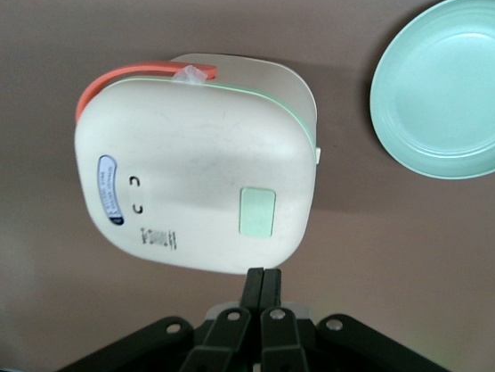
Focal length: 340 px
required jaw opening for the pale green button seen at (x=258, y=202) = 2.5 cm.
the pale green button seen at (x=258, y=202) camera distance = 25.2 cm.
